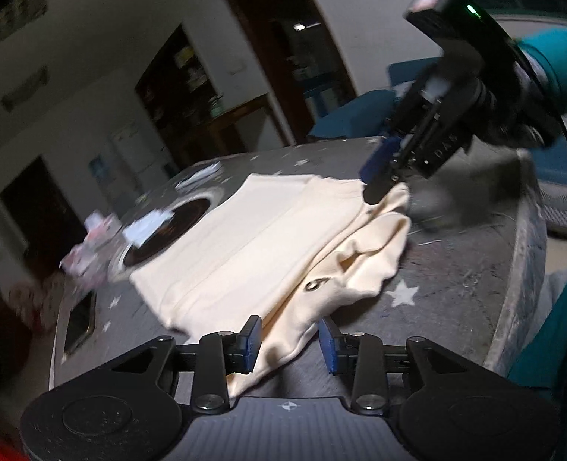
If I drew a straight line from the surface at (x=486, y=265) to the surface at (x=70, y=155), how long would it be (m)? Roughly is fine.
Answer:
approx. 5.17 metres
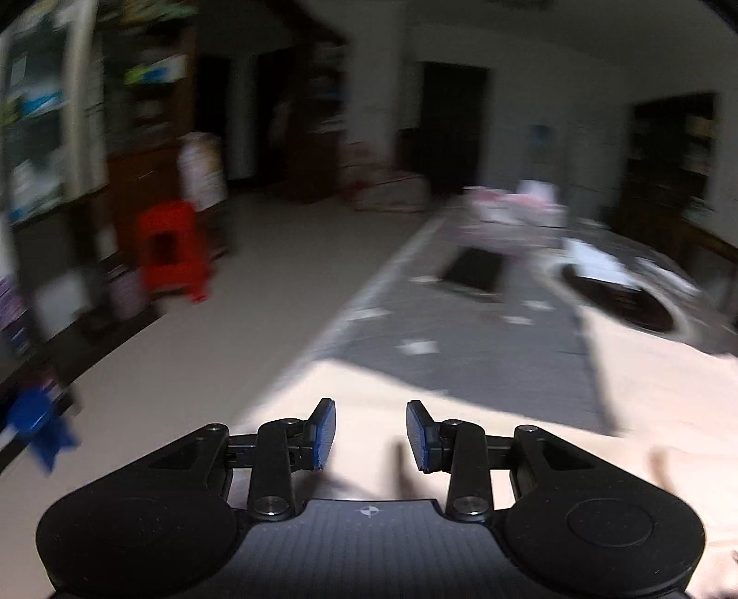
If I drew a straight line from the surface at (x=513, y=54) to the surface at (x=419, y=285), how long would it be (m)? Roughly is fine.
Answer:
approx. 4.94 metres
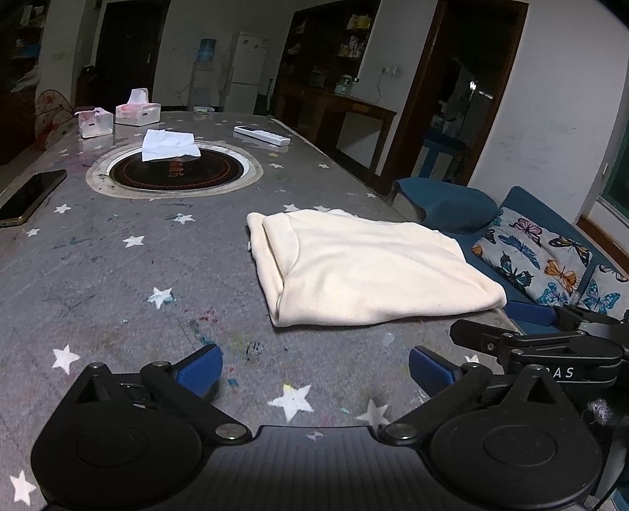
If I drew a straight line from the surface at (x=517, y=231) to the surface at (x=217, y=83), how long would it be (m)? Roughly is fine.
Answer:
approx. 4.49 metres
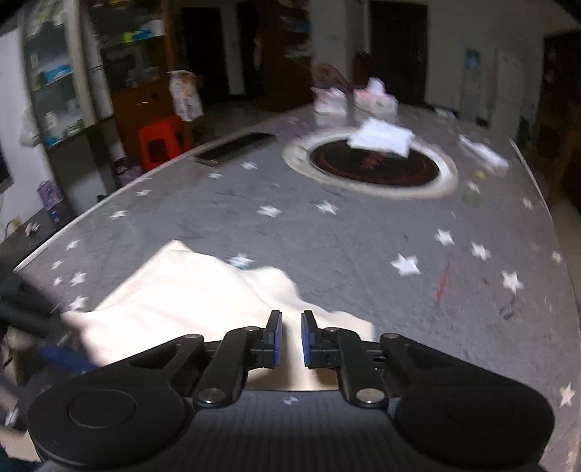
If I drew a straight line from the surface at (x=250, y=265) to the surface at (x=169, y=58), how long would it be (m)? Roughly is fine.
Answer:
approx. 2.45 metres
